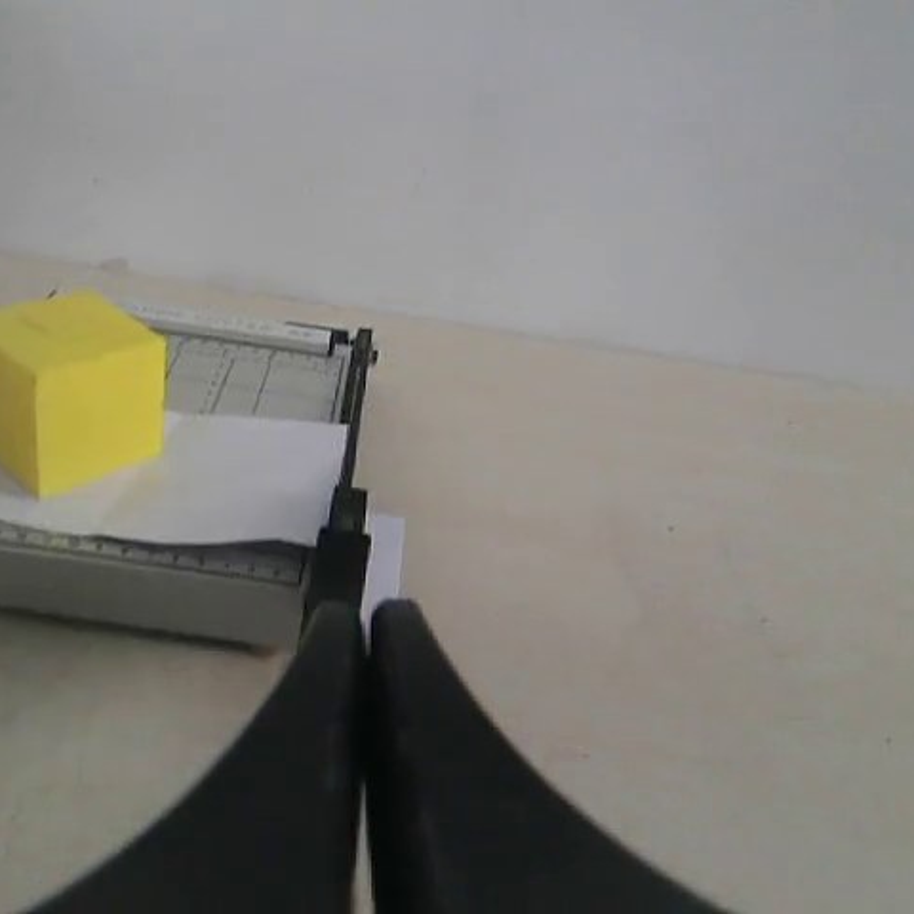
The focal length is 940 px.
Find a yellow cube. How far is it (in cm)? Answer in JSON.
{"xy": [65, 372], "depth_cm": 38.0}
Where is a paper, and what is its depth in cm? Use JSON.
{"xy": [235, 476], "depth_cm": 42.9}
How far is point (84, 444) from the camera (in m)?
0.401
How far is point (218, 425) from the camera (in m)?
0.465
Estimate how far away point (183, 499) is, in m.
0.411
